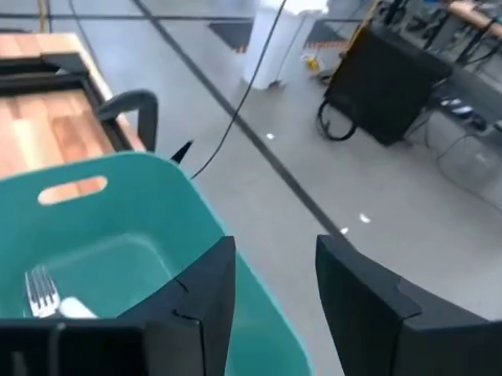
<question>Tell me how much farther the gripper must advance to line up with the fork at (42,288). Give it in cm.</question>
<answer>17.7 cm or so.</answer>
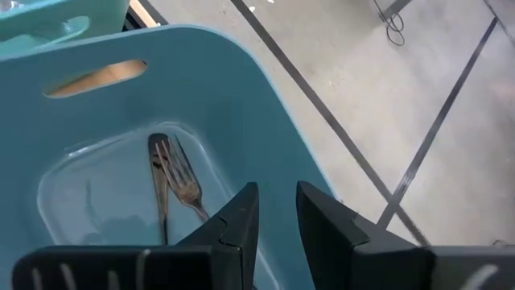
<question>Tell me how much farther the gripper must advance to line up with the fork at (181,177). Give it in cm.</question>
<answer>12.9 cm or so.</answer>
